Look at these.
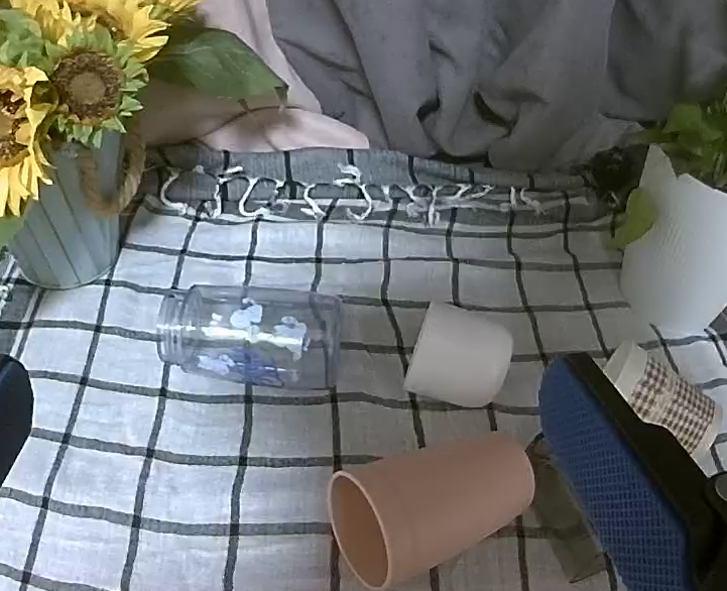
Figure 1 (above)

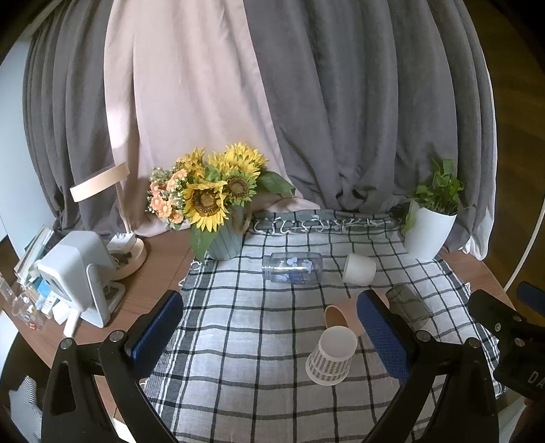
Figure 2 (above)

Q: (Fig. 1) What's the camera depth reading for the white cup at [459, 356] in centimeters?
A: 40.9 centimeters
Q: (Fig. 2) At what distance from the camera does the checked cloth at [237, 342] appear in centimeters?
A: 32.1 centimeters
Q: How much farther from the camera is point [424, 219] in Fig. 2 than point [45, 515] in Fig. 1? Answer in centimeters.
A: 7.8 centimeters
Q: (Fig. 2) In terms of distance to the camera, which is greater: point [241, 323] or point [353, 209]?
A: point [353, 209]
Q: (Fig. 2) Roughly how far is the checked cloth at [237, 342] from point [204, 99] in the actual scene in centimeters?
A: 55.8 centimeters
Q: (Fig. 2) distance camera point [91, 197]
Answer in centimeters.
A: 57.5 centimeters
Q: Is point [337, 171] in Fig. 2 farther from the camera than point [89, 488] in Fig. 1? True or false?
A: true
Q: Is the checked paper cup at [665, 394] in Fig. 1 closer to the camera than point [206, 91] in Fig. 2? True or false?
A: true
